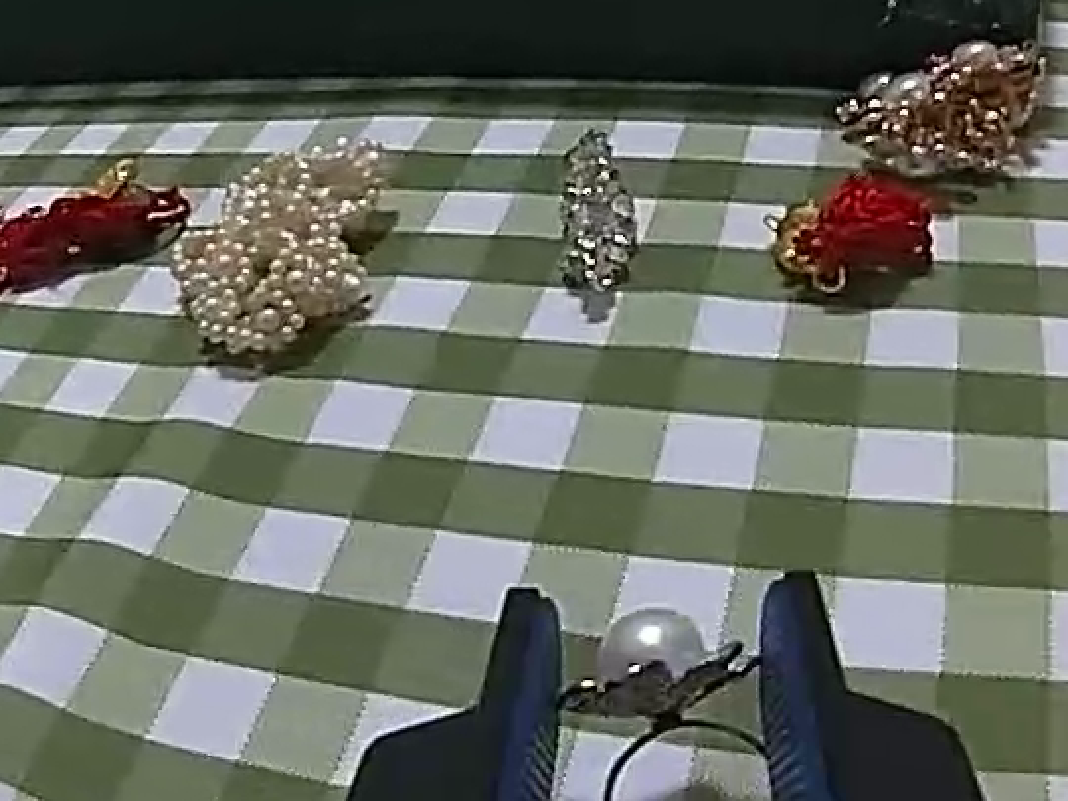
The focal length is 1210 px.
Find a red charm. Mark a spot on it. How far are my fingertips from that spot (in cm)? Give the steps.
Where the fingertips would meet: at (658, 662), depth ≈ 12.9 cm
Red charm: at (873, 224), depth ≈ 20.0 cm
Ahead = object depth - fingertip depth = 20.0 - 12.9 = 7.1 cm
Right of the fingertips ≈ 3.7 cm
Down from the fingertips ≈ -5.4 cm
Distance = √(ahead² + right² + down²) = √(7.1² + 3.7² + (-5.4)²) = 9.7 cm
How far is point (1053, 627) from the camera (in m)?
0.147
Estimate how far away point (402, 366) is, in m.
0.202
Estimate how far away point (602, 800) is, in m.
0.136
